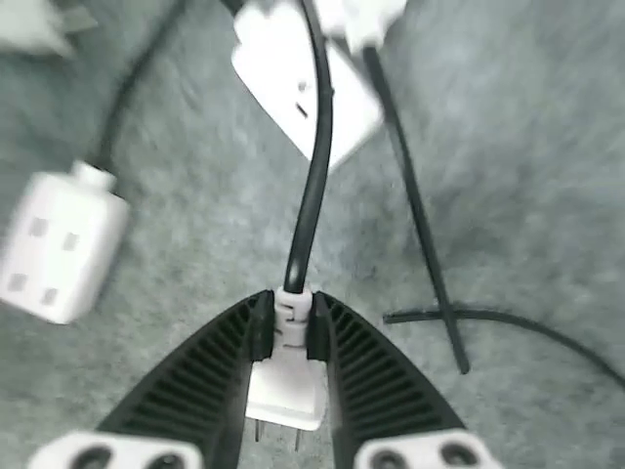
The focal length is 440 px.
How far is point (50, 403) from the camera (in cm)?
18.4
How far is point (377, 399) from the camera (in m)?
0.09
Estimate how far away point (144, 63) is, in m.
0.16
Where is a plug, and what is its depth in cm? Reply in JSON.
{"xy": [68, 224], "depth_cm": 15.4}
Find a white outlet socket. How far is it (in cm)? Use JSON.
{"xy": [271, 59], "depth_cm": 14.5}
